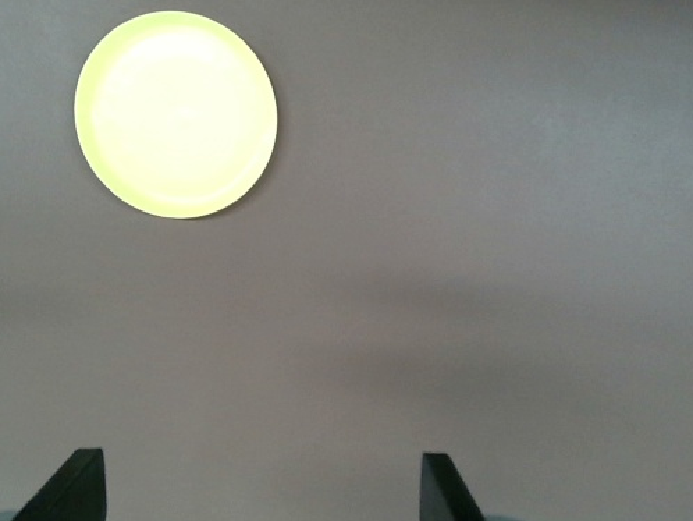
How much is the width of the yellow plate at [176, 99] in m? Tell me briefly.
Looks like 0.184 m.
